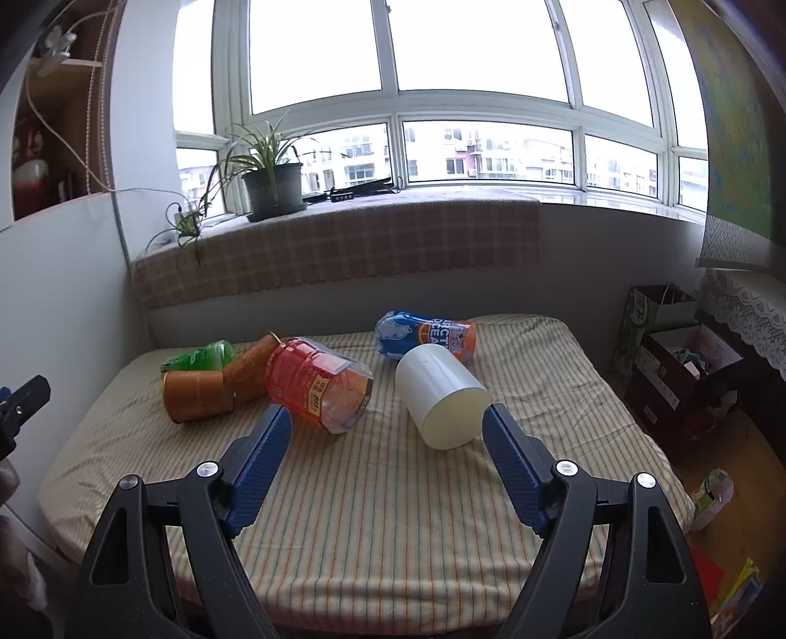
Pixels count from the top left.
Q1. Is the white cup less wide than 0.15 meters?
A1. yes

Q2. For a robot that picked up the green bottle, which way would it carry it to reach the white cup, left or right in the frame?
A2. right

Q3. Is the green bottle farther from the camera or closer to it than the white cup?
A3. farther

